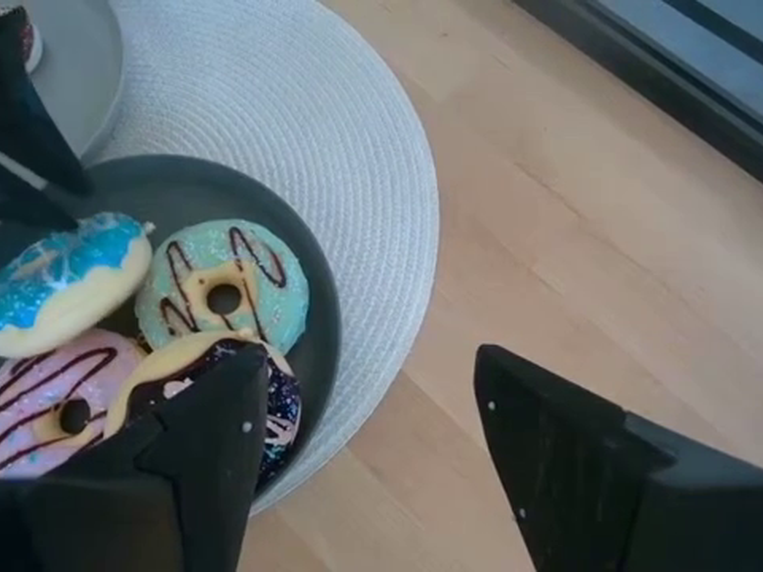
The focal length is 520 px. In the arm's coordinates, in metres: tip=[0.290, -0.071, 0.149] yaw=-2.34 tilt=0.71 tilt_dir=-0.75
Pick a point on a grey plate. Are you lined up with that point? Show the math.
Grey plate: pixel (78, 72)
Going straight down, the gripper lands at: (360, 433)
Gap right in the image ≈ -0.171 m
Gap up in the image ≈ 0.214 m
Image right, in the arm's axes = (cos(yaw), sin(yaw)) = (cos(-2.34), sin(-2.34)) = (-0.696, -0.718)
Image up, in the arm's axes = (-sin(yaw), cos(yaw)) = (0.718, -0.696)
Move = gap right · image right + gap up · image up = -0.171 · (-0.696, -0.718) + 0.214 · (0.718, -0.696) = (0.273, -0.026) m
Goal = tip + move = (0.290, -0.071) + (0.273, -0.026) = (0.563, -0.097) m
Distance to move = √(0.273² + (-0.026)²) = 0.274 m
Lined up (within 0.02 m)? 0.274 ≥ 0.02, so no
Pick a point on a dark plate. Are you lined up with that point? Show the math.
Dark plate: pixel (174, 191)
Going straight down, the gripper lands at: (360, 433)
Gap right in the image ≈ -0.102 m
Gap up in the image ≈ 0.128 m
Image right, in the arm's axes = (cos(yaw), sin(yaw)) = (cos(-2.34), sin(-2.34)) = (-0.696, -0.718)
Image up, in the arm's axes = (-sin(yaw), cos(yaw)) = (0.718, -0.696)
Move = gap right · image right + gap up · image up = -0.102 · (-0.696, -0.718) + 0.128 · (0.718, -0.696) = (0.163, -0.016) m
Goal = tip + move = (0.290, -0.071) + (0.163, -0.016) = (0.453, -0.087) m
Distance to move = √(0.163² + (-0.016)²) = 0.164 m
Lined up (within 0.02 m)? 0.164 ≥ 0.02, so no
